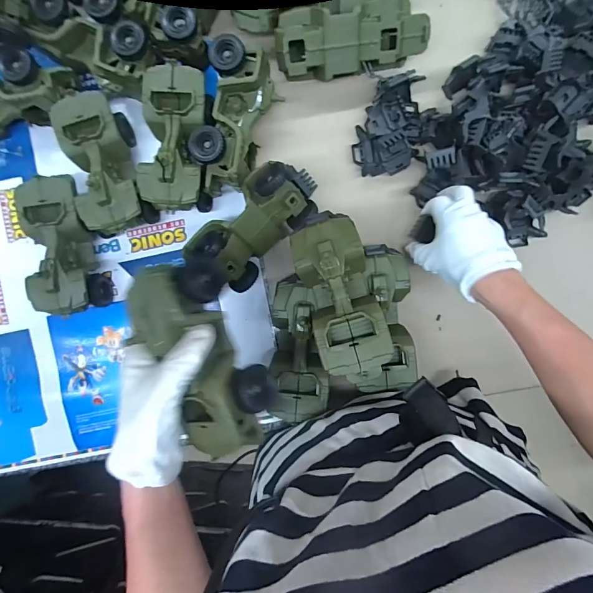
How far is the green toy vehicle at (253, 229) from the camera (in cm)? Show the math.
Edge pixels: (305, 171), (222, 266)
Actual span ≈ 16.5 cm
Span in pixels = √((305 - 222)² + (266 - 171)²) = 126 px
Focal length ≈ 370 px
Depth = focal length × actual span / span in pixels = 370 × 16.5 / 126 = 48.5 cm
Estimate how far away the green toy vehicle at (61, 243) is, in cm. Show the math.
Edge pixels: (41, 176), (68, 314)
Actual span ≈ 19.2 cm
Span in pixels = √((68 - 41)² + (314 - 176)²) = 141 px
Depth = focal length × actual span / span in pixels = 370 × 19.2 / 141 = 50.4 cm
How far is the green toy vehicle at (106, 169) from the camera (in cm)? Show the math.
Edge pixels: (78, 92), (120, 232)
Actual span ≈ 19.7 cm
Span in pixels = √((120 - 78)² + (232 - 92)²) = 146 px
Depth = focal length × actual span / span in pixels = 370 × 19.7 / 146 = 49.9 cm
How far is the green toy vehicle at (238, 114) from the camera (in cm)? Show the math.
Edge pixels: (247, 51), (219, 194)
Actual span ≈ 19.1 cm
Span in pixels = √((247 - 219)² + (194 - 51)²) = 146 px
Depth = focal length × actual span / span in pixels = 370 × 19.1 / 146 = 48.4 cm
